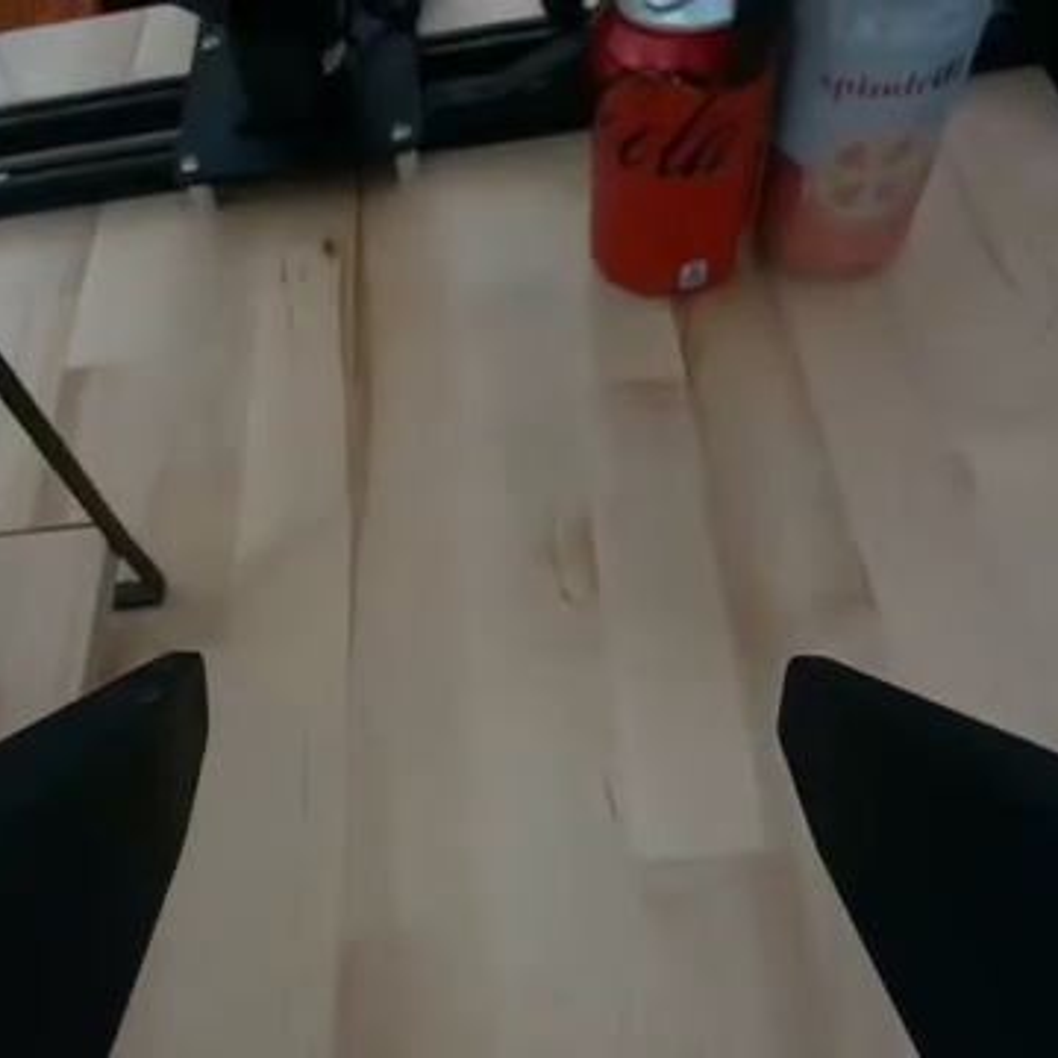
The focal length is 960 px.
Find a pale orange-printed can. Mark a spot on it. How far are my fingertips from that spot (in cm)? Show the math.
Where the fingertips would meet: at (506, 704), depth ≈ 11.0 cm
Pale orange-printed can: at (886, 48), depth ≈ 31.3 cm
Ahead = object depth − fingertip depth = 31.3 − 11.0 = 20.3 cm
Right of the fingertips ≈ 14.5 cm
Down from the fingertips ≈ -18.2 cm
Distance = √(ahead² + right² + down²) = √(20.3² + 14.5² + (-18.2)²) = 30.9 cm
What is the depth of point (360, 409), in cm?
40.4
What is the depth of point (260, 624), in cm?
35.6
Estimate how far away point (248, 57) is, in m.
0.445
